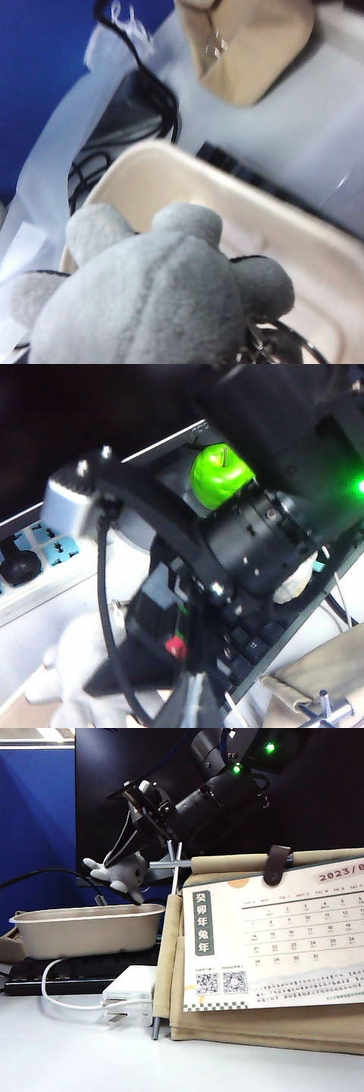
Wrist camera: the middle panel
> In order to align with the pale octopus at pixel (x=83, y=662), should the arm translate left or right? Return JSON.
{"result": "left"}
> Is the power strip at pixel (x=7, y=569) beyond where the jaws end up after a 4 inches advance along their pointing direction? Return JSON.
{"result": true}
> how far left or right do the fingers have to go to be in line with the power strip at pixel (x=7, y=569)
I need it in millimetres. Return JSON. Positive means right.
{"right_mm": -223}
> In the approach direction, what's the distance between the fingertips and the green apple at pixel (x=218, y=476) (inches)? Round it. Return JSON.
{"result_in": 14}
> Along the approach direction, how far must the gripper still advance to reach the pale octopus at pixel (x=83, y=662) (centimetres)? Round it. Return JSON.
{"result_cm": 9}
